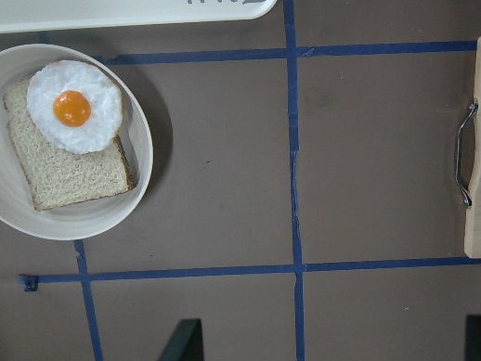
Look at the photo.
If the gripper moved a little to the right in this view, would it get closer to the fried egg at (x=72, y=101)?
A) no B) yes
A)

Suppose someone pokes the plate at (x=85, y=219) so it slides left in the picture; does it go away from the centre or toward the centre of the frame?
A) toward the centre B) away from the centre
B)

To blur out the fried egg at (x=72, y=101) for privacy, which half of the image should I blur, right or left?
A) left B) right
A)

If you stood in front of the camera looking at it, would the plate at (x=85, y=219) be on your right?
A) yes B) no
A)

